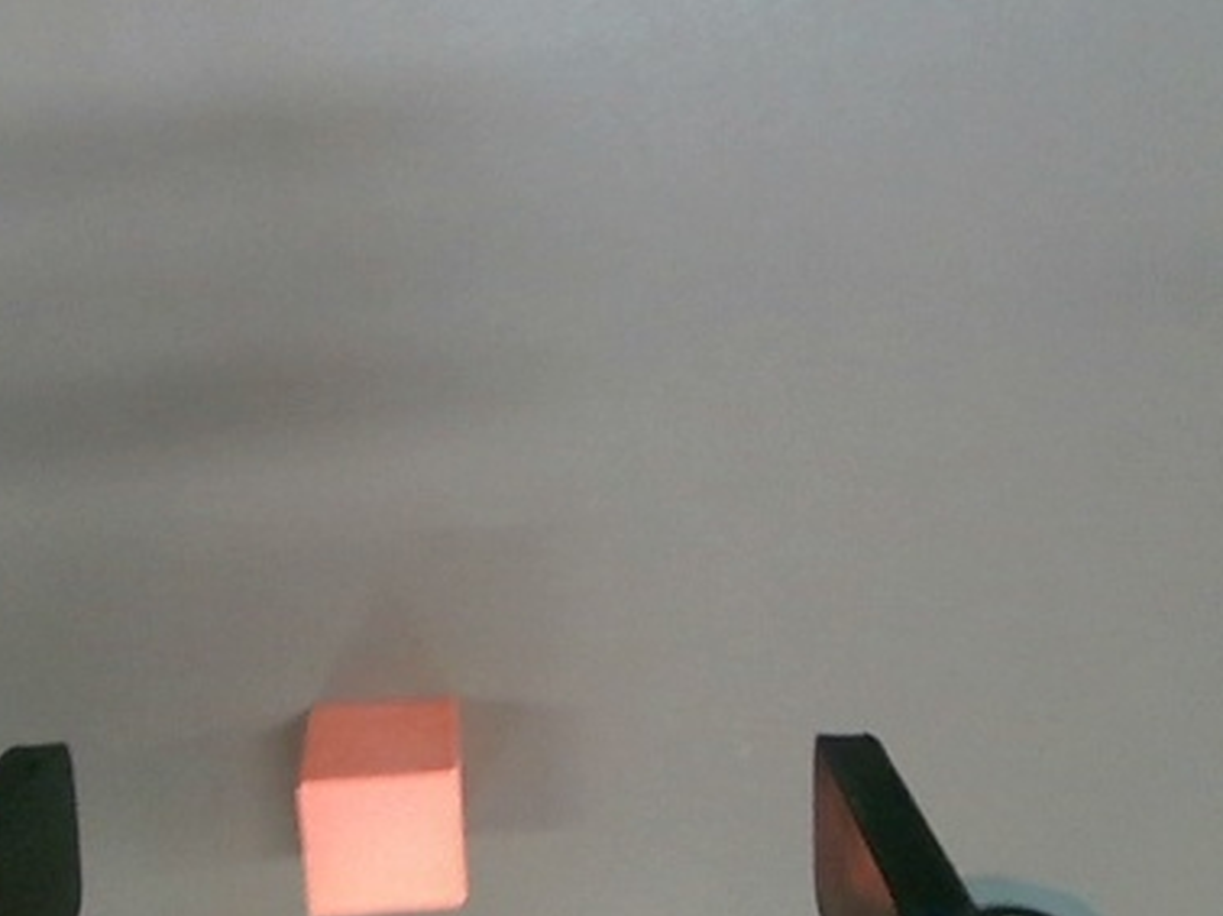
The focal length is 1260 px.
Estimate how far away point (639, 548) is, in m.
0.532
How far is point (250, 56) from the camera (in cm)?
47.7
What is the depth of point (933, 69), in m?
0.497
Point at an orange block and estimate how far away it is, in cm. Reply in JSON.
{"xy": [386, 804], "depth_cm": 48.6}
